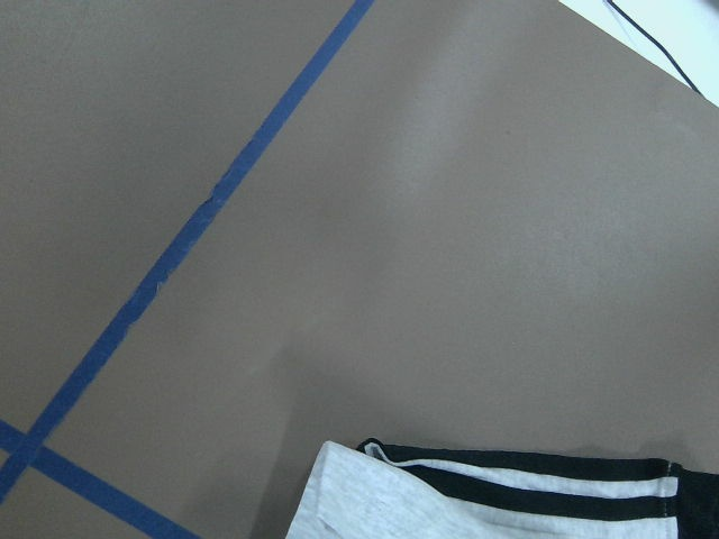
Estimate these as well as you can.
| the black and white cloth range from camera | 242 mm |
